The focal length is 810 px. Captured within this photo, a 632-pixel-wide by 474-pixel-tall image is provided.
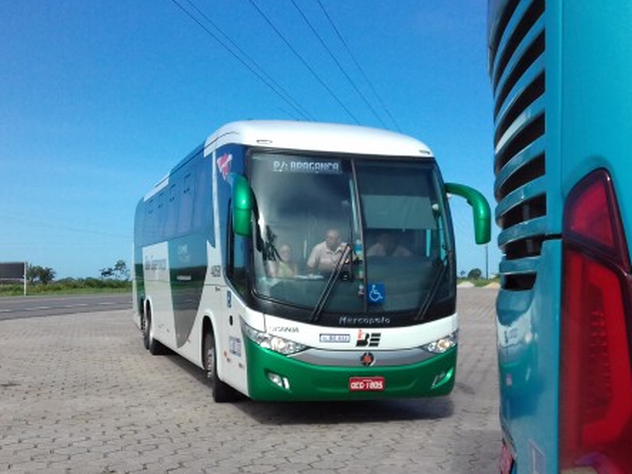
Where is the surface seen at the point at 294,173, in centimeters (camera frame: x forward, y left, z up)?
(849, 22, 66)

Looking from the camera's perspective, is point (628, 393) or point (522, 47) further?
point (522, 47)

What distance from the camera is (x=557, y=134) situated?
181cm

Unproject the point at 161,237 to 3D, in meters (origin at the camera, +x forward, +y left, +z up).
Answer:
(14.13, 2.70, -0.02)

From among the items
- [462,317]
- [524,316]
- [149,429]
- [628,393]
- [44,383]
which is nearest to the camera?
[628,393]

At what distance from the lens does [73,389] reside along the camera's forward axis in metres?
10.7

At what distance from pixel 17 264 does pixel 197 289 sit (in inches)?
2275

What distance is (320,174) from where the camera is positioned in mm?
8536

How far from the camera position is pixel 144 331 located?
16514 mm

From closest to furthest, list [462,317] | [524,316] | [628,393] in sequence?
[628,393] → [524,316] → [462,317]

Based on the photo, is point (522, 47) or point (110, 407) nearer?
point (522, 47)

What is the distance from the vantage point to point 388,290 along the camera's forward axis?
823 cm

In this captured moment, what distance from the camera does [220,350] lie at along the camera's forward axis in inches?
362

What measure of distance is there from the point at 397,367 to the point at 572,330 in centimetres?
651

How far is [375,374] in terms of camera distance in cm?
806

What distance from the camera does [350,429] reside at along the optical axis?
8132 millimetres

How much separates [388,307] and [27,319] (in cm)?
2137

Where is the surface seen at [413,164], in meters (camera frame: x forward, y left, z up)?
(8.79, -1.05, 0.78)

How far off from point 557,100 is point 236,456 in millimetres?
5529

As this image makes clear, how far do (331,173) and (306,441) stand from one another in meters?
2.83

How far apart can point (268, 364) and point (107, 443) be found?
5.50 feet

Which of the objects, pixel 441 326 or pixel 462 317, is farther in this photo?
pixel 462 317

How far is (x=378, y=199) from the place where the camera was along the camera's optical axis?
8517 millimetres
